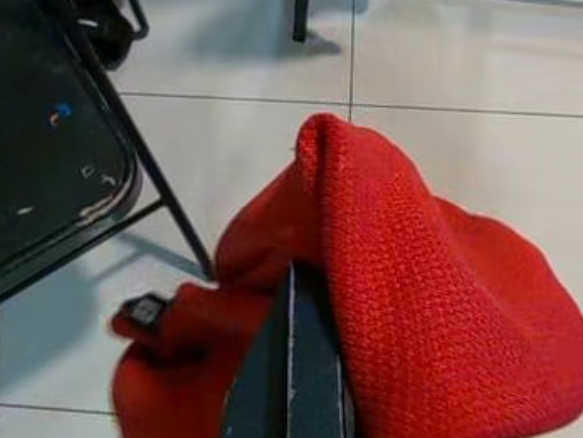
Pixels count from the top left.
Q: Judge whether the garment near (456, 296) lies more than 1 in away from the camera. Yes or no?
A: Yes
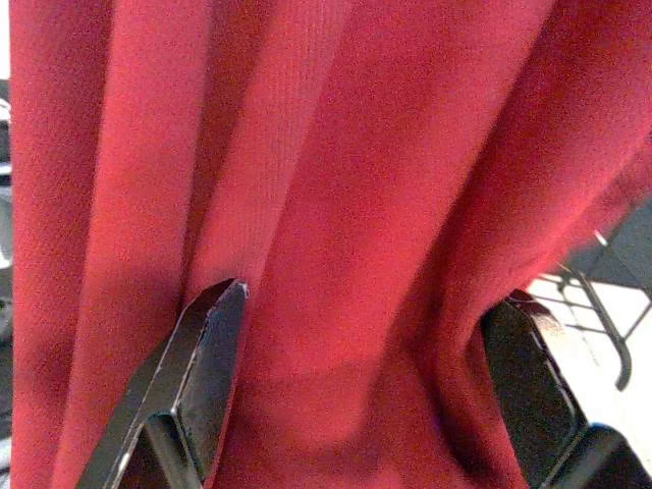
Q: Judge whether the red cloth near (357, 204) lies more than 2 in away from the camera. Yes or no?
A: Yes
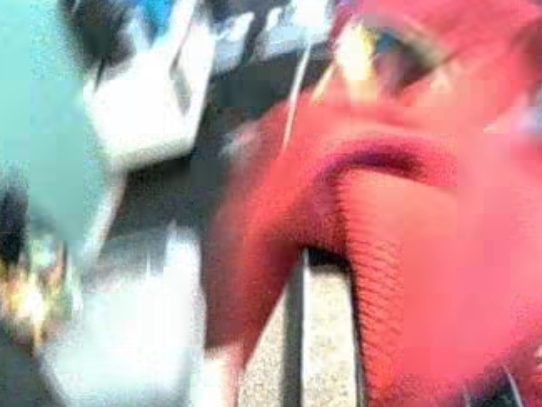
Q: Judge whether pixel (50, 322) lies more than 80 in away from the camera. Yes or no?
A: No
